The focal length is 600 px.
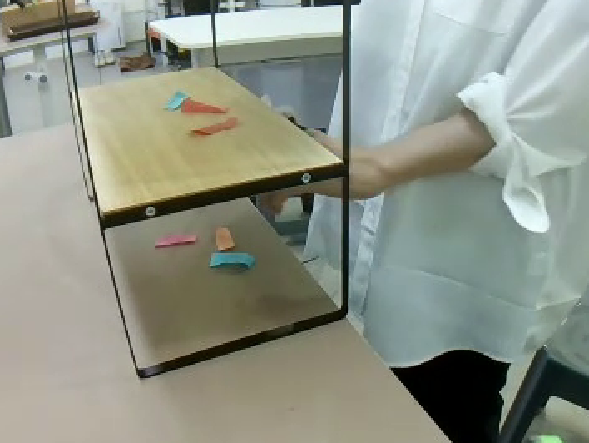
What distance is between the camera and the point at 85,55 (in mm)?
4726

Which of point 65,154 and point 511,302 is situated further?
point 65,154

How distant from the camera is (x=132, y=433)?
1.476 ft

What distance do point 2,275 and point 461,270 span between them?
1.764 ft

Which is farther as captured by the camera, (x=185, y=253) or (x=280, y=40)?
(x=280, y=40)

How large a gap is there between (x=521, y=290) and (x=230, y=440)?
353 mm

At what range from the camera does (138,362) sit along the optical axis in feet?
1.727

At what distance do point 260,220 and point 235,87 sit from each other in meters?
0.172

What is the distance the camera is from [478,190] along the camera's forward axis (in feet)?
1.952

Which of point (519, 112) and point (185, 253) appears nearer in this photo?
point (519, 112)

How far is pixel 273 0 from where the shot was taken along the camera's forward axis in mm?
5295

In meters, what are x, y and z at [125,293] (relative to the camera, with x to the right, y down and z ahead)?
(-0.182, 0.075, 0.624)

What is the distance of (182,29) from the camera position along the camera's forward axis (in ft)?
6.883

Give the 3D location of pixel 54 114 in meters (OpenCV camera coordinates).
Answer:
(-1.112, -0.513, 2.603)

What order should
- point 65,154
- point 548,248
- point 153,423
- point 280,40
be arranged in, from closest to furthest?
1. point 153,423
2. point 548,248
3. point 65,154
4. point 280,40

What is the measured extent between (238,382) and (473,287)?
292mm

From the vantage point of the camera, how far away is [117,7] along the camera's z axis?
4.778 meters

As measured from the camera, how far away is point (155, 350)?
1.775 feet

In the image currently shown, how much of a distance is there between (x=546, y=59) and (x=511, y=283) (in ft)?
0.831

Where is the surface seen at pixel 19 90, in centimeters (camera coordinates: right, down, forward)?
(-186.0, -91.2, 370.9)

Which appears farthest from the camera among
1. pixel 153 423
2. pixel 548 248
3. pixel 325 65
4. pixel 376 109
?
pixel 325 65

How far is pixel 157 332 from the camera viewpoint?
22.32 inches

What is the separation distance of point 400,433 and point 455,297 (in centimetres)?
24.9
